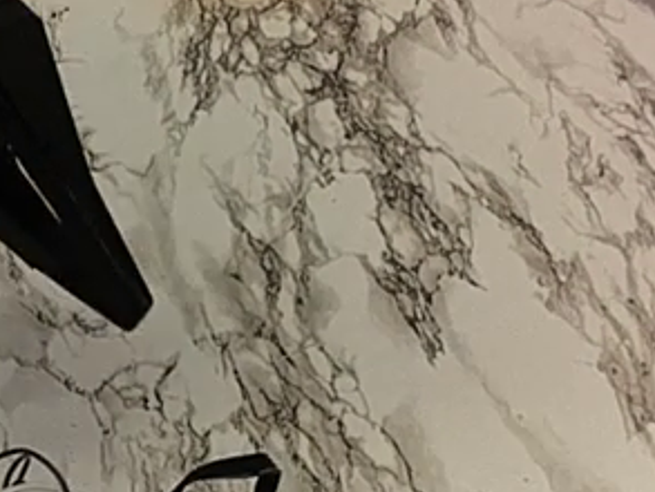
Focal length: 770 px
Measured from the camera, the farther of the point at (171, 405) and the point at (399, 269) is the point at (399, 269).
The point at (276, 155) is at a depth of 0.456m.
From the lens, the point at (177, 166) is about 0.439m away.
Of the point at (57, 19) and the point at (530, 5), the camera is farther from the point at (530, 5).
